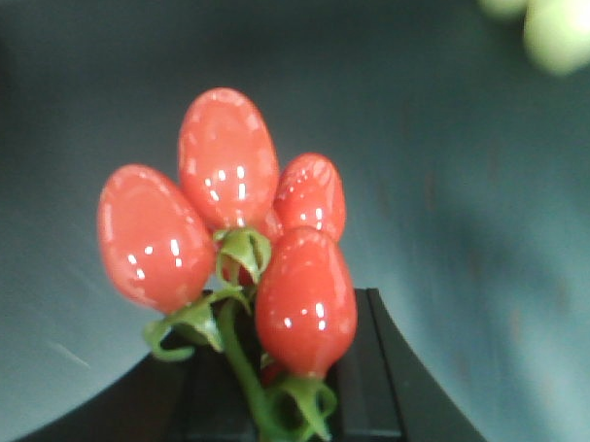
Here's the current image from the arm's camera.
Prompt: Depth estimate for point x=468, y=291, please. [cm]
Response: roughly 49cm

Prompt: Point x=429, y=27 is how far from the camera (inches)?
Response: roughly 25in

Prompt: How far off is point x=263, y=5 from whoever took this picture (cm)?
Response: roughly 48cm

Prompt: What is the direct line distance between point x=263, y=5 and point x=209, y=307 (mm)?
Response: roughly 460mm

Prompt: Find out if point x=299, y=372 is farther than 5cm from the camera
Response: yes

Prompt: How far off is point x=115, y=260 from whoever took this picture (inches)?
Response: roughly 3in

